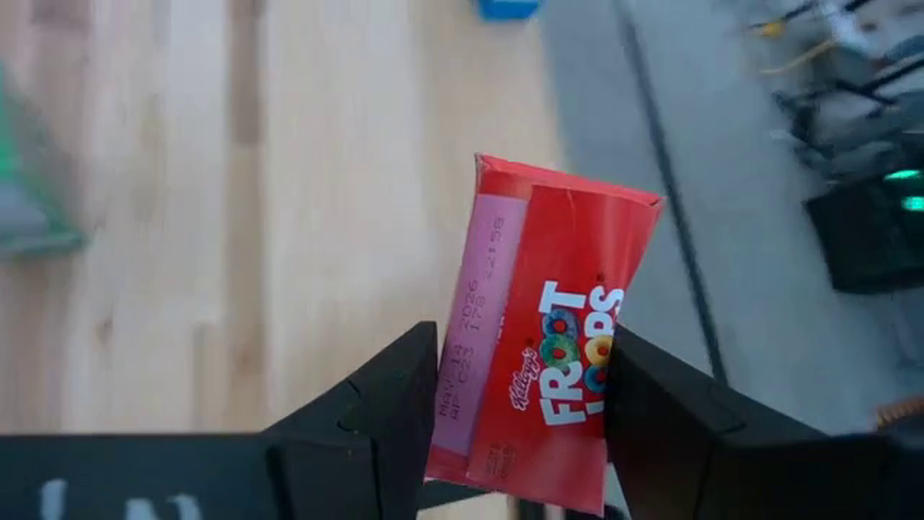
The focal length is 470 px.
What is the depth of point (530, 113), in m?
0.335
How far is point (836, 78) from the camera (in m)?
2.746
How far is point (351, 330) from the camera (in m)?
0.242
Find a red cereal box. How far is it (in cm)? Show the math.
Location: (559, 226)
Edge pixels: (451, 317), (610, 348)
Apparent size = √((610 − 451)² + (348 − 317)²) = 162 px
Real size ≈ 3.2 cm
Depth = focal length × real size ÷ apparent size = 470 × 3.2 ÷ 162 = 9.3 cm
